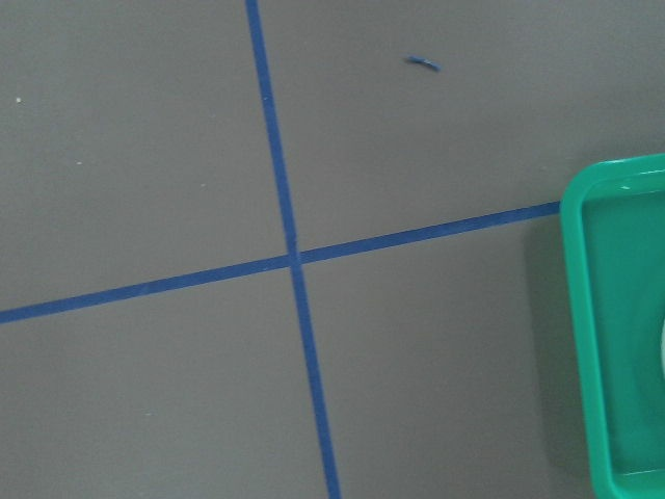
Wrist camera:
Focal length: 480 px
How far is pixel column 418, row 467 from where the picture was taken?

The camera is 40.0 centimetres from pixel column 418, row 467.

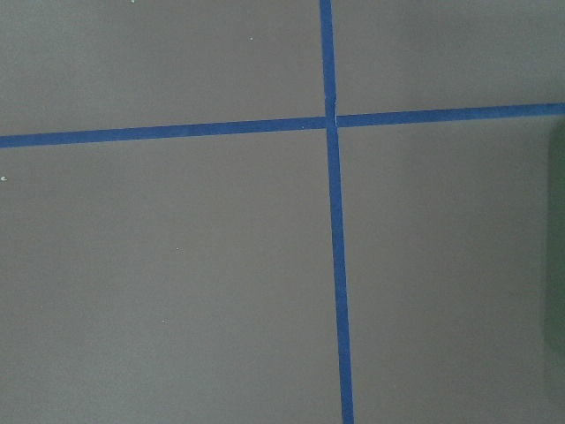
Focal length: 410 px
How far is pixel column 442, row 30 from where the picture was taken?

The camera is 35.0 centimetres from pixel column 442, row 30.

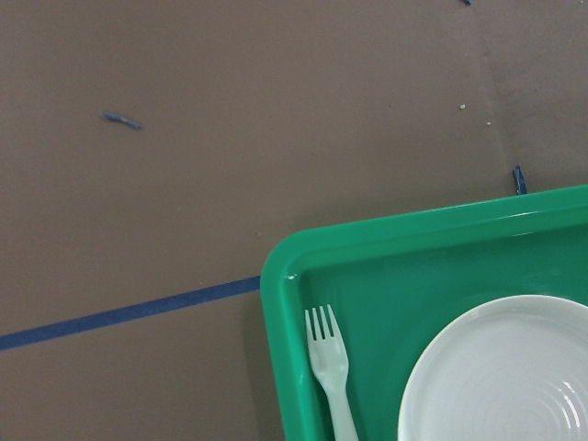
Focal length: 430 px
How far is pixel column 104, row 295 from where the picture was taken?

The camera is 31.1 centimetres from pixel column 104, row 295.

